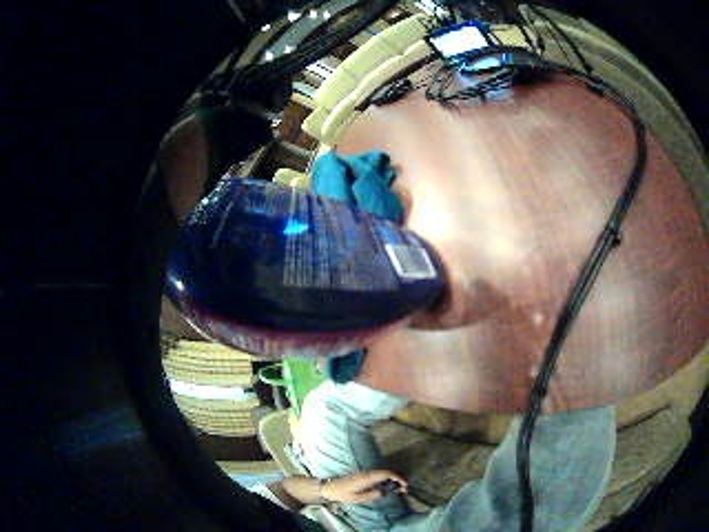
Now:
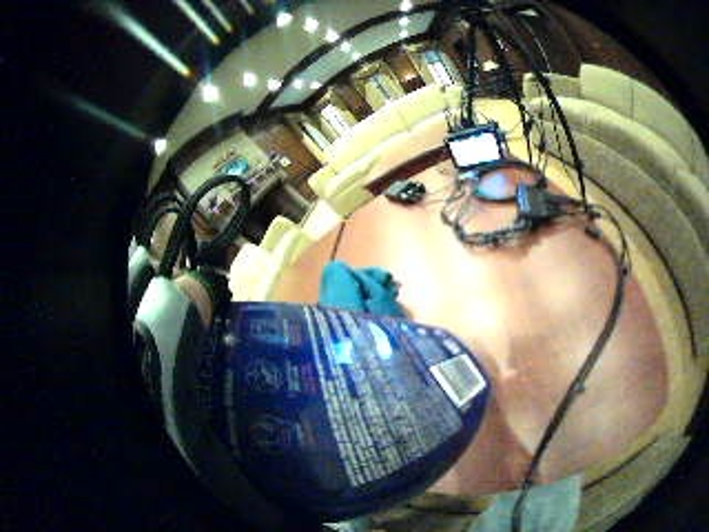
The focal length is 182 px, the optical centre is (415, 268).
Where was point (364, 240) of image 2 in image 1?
[354, 148]
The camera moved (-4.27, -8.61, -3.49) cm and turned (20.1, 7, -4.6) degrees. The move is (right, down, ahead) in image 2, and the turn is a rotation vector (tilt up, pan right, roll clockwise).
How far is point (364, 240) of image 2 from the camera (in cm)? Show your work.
Same point in image 1: (354, 148)
Lens distortion: too large to triangulate
Depth by eye ≈ 42.8 cm
